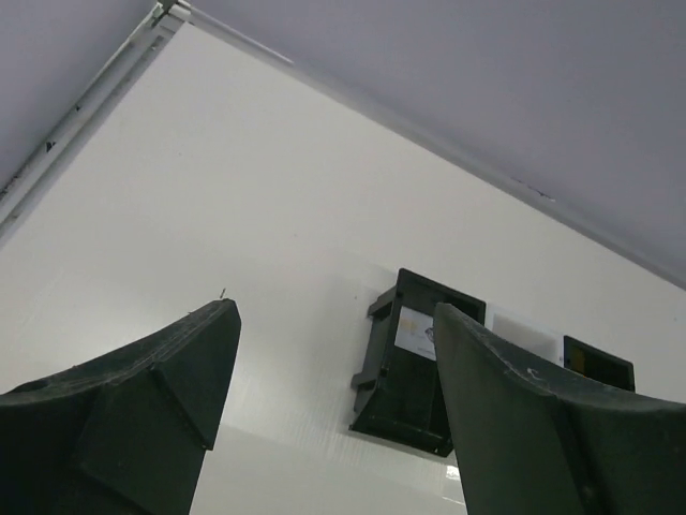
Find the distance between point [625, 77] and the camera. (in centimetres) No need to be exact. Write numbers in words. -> Fifty-three centimetres
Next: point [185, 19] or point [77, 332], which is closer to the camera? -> Point [77, 332]
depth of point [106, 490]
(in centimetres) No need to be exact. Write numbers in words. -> Seven centimetres
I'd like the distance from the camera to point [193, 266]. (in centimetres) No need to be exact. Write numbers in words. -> Forty-seven centimetres
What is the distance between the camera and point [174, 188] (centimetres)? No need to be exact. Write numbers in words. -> Fifty centimetres
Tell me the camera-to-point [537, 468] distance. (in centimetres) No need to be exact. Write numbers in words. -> Seven centimetres
